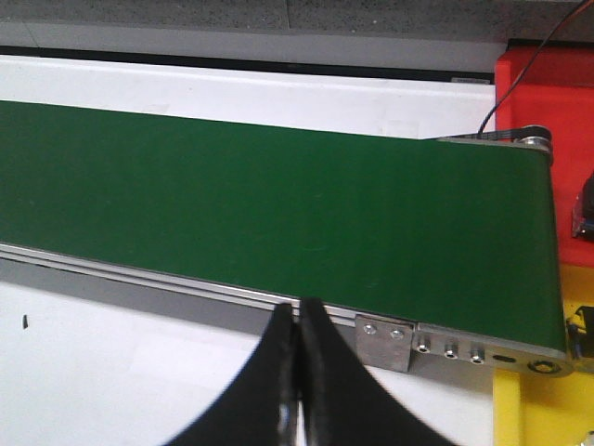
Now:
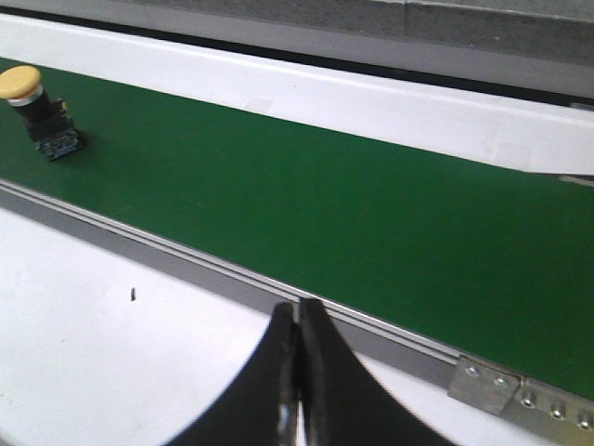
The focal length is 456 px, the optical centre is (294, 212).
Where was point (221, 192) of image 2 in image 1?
[108, 194]
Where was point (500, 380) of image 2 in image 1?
[395, 331]
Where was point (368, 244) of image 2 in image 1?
[263, 224]
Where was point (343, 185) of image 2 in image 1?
[236, 171]
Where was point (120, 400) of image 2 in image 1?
[16, 433]
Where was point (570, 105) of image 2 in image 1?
[450, 80]
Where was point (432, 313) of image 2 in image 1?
[329, 280]
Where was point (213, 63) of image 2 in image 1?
[105, 75]
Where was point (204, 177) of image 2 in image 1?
[89, 182]
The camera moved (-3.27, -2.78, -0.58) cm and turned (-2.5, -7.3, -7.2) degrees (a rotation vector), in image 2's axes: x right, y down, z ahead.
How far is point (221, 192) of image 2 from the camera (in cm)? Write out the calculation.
Match in image 1: (108, 194)
Lens distortion: small
Corrected for the turn = (108, 194) rotated by (2.5, 7.3, 7.2) degrees = (177, 156)
Disparity in x = 177 − 221 = -44 px
Pixels from centre = 177 − 294 = -117 px
Depth = (focal length × move right − pixels from centre × move ahead) ÷ disparity = (456 × (-3.27) − (-117) × (-0.58)) ÷ (-44) = (-1491.12 − 67.86) ÷ (-44) = -1558.98 ÷ (-44) = 35.4 cm
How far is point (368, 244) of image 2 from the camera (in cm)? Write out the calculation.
Match in image 1: (263, 224)
Lens distortion: small
Corrected for the turn = (263, 224) rotated by (2.5, 7.3, 7.2) degrees = (321, 204)
Disparity in x = 321 − 368 = -47 px
Pixels from centre = 321 − 294 = 27 px
Depth = (focal length × move right − pixels from centre × move ahead) ÷ disparity = (456 × (-3.27) − 27 × (-0.58)) ÷ (-47) = (-1491.12 − (-15.66)) ÷ (-47) = -1475.46 ÷ (-47) = 31.4 cm
